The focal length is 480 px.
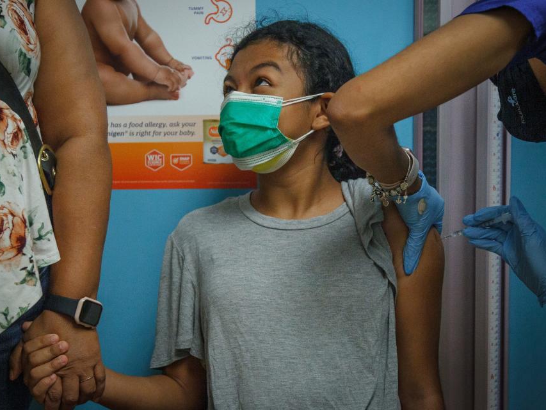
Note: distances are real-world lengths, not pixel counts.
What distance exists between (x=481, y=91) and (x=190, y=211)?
0.98m

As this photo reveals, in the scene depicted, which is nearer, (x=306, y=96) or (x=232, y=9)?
(x=306, y=96)

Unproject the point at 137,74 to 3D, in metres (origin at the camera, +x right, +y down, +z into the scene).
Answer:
(-0.44, -0.42, 1.55)

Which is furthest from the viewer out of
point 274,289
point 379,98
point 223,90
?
point 223,90

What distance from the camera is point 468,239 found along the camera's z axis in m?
1.39

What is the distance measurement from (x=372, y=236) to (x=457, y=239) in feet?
1.39

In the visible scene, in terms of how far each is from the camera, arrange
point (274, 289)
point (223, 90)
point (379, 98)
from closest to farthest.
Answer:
1. point (379, 98)
2. point (274, 289)
3. point (223, 90)

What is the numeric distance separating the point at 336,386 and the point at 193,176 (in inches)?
30.8

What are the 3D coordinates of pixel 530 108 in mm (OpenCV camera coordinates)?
(595, -222, 1121)

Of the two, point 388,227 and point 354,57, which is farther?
point 354,57

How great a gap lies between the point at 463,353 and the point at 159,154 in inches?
45.4

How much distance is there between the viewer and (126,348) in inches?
61.5

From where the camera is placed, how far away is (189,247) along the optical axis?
51.9 inches

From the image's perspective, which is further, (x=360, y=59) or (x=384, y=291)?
(x=360, y=59)

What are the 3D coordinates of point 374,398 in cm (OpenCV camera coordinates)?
(24, 46, 115)

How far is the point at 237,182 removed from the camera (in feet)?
5.16

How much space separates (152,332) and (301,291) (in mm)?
615

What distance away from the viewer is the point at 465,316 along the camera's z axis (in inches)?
60.2

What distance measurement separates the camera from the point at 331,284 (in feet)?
3.98

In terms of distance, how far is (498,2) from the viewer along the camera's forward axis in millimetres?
744

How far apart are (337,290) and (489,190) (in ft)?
1.99

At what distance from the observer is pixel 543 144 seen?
4.86 feet

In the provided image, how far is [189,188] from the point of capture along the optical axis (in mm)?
1568
